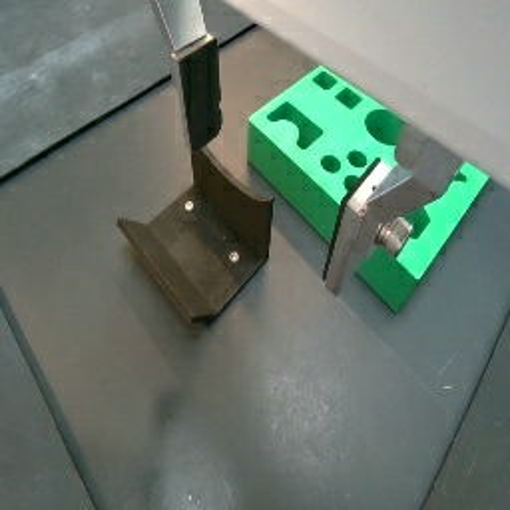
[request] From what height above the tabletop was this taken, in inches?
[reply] 11.2
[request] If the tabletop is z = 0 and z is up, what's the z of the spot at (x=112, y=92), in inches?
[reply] 0.6
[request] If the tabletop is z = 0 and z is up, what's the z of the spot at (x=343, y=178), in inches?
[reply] 2.0
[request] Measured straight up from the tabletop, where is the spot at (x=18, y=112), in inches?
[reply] 1.4
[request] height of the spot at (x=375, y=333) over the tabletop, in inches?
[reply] 0.0
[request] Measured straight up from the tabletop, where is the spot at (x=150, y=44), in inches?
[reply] 1.3
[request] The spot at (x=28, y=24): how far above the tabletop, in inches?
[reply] 3.2
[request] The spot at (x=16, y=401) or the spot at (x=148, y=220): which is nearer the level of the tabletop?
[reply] spot at (x=148, y=220)
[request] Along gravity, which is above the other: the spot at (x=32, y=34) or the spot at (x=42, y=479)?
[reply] spot at (x=32, y=34)
